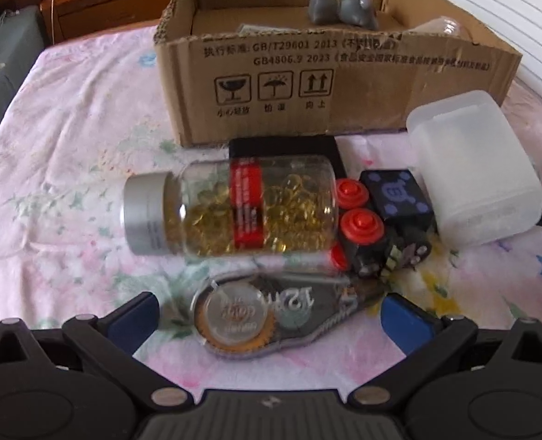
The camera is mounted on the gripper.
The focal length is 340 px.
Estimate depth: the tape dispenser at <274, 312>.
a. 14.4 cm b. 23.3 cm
a.
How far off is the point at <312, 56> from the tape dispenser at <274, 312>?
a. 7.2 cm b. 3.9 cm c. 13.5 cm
c.
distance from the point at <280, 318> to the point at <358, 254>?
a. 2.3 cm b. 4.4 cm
b.
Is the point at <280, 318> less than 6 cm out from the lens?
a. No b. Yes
a.
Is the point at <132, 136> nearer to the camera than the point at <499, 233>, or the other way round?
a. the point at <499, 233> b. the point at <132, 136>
a.
